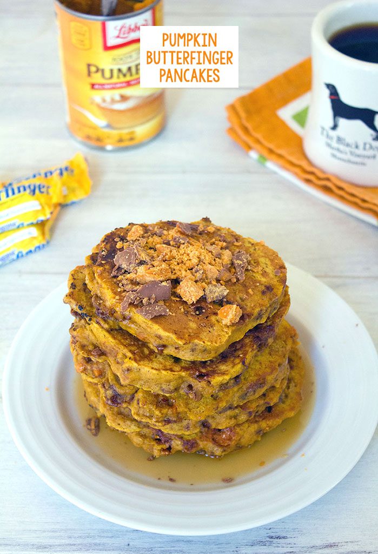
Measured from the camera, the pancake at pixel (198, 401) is 60.4 centimetres away.
